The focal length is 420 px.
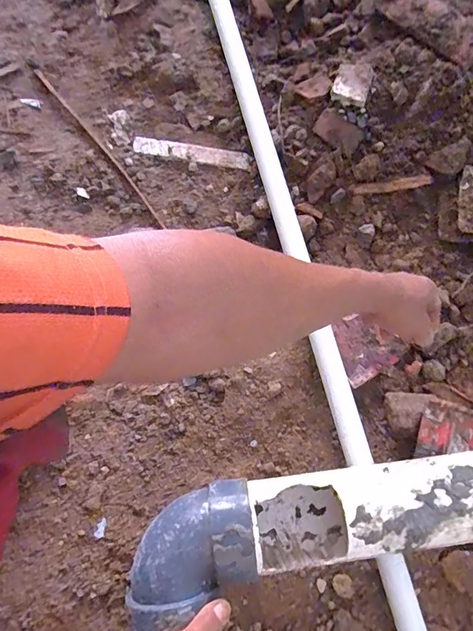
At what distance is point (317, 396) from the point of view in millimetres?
561

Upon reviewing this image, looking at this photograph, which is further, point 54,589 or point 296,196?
point 296,196

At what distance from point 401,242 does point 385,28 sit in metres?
0.322

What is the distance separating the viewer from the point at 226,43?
665mm

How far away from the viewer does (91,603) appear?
1.584 feet

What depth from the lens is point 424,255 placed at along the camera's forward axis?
573 millimetres

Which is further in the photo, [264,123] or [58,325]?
[264,123]

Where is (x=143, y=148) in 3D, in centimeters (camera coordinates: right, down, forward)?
(-14.3, -25.8, 65.0)

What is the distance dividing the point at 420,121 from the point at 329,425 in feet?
1.431

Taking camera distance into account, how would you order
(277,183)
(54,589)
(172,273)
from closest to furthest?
(172,273)
(54,589)
(277,183)

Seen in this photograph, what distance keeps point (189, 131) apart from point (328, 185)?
234mm

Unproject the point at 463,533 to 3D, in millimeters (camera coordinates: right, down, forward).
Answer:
(223, 214, 413)

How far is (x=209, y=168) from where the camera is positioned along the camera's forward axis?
651 millimetres

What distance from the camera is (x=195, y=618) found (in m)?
0.377

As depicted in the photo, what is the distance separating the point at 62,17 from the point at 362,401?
767mm

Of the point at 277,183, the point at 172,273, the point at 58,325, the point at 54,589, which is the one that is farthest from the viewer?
the point at 277,183

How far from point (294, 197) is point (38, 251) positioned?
522 millimetres

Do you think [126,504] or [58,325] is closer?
[58,325]

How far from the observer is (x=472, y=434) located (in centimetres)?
55.9

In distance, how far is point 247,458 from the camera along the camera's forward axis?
0.537 m

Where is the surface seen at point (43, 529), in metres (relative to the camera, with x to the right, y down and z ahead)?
(-0.229, 0.254, 0.499)

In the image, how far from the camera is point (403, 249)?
57.7 centimetres

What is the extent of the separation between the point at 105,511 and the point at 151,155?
503 mm
